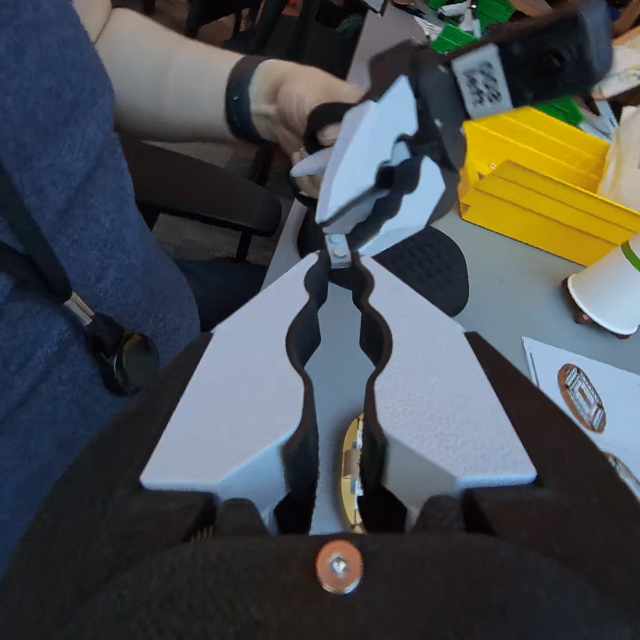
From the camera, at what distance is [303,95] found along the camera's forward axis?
242 mm

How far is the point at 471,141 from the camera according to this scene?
1.965ft

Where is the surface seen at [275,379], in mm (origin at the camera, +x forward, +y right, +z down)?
(85, -9, 12)

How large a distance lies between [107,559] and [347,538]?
33 millimetres

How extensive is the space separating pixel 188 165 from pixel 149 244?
238 millimetres

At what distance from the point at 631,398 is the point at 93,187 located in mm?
507

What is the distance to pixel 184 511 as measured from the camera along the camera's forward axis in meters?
0.064

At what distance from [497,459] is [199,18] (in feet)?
4.702

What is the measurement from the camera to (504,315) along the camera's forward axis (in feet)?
1.375

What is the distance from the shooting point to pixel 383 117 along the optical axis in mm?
171

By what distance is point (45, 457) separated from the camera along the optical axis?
18.6 centimetres

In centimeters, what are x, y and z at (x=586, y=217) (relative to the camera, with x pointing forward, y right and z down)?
(46.1, 33.1, -13.0)

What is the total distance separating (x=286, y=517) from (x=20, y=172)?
223 mm

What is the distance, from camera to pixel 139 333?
0.720 feet

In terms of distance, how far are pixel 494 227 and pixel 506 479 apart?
50.9 cm

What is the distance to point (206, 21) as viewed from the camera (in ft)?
3.777

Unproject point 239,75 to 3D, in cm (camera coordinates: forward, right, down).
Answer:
(27.8, -5.7, -17.8)

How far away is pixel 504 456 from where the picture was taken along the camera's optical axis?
6.7 centimetres
